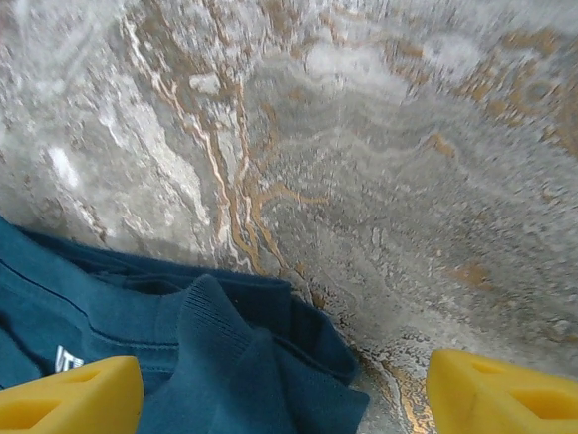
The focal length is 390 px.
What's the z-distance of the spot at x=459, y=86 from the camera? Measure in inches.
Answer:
4.5 inches.
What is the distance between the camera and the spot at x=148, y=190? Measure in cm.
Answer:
17.1 centimeters.
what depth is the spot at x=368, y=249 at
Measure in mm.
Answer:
125 millimeters.
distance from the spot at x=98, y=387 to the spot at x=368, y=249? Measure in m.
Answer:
0.084 meters.
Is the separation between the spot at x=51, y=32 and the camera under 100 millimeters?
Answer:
No.
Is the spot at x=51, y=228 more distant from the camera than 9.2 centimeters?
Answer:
Yes.
